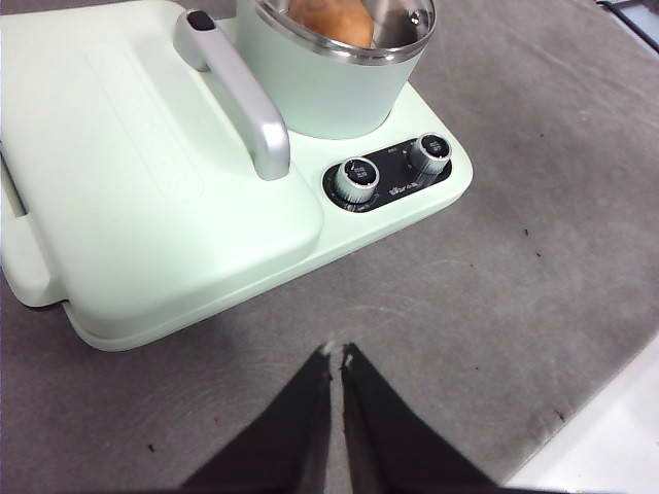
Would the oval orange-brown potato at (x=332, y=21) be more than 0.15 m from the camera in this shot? yes
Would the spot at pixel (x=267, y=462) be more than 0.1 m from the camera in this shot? no
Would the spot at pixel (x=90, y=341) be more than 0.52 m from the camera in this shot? no
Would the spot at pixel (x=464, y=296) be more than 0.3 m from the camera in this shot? yes
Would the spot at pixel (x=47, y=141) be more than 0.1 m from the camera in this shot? yes
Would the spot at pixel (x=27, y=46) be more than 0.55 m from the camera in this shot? no
